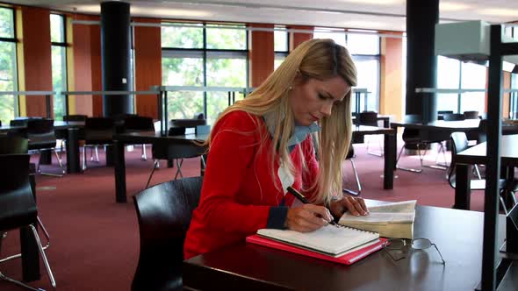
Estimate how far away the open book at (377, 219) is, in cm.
134.7
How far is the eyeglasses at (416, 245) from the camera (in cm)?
122.8
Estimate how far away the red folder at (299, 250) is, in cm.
118.3
